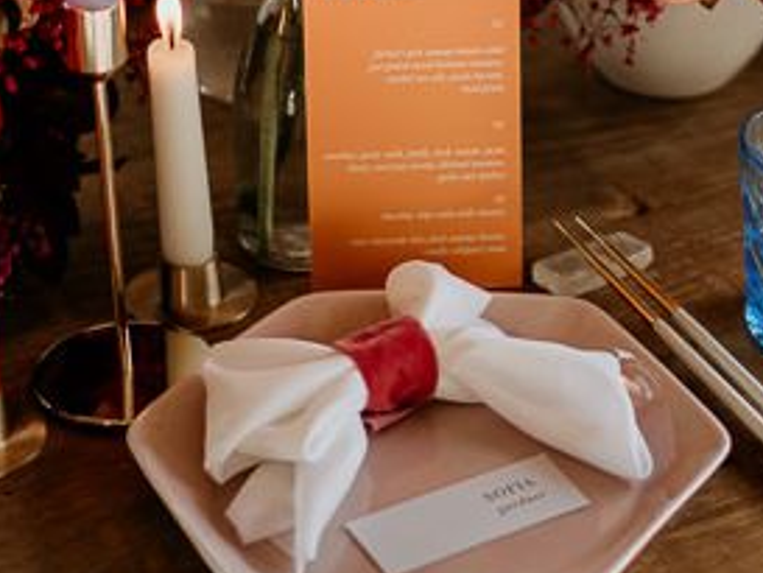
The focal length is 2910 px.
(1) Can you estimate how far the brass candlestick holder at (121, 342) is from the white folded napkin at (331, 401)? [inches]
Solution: Around 5.6 in
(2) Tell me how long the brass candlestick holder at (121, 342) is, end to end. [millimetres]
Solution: Around 192 mm
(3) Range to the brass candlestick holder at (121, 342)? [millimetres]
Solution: Around 1333 mm
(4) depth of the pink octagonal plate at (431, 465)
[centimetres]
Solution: Around 126.6 cm
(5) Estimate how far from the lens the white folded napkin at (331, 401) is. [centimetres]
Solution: Around 123.5 cm
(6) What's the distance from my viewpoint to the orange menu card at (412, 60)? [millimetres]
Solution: Around 1367 mm
